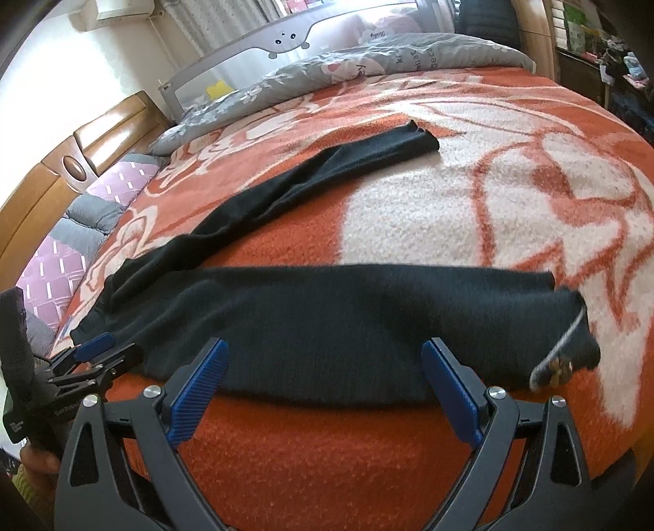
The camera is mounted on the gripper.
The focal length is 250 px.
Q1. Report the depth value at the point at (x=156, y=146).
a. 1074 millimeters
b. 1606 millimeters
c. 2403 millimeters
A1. a

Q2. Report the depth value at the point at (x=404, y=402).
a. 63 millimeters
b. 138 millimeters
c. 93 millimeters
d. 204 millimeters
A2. b

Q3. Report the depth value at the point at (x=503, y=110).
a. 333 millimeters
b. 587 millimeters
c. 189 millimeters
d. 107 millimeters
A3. a

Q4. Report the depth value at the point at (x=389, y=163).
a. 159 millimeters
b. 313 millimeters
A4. b

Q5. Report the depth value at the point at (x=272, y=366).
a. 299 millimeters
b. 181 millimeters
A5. b

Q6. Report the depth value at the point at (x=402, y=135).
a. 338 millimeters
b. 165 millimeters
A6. a

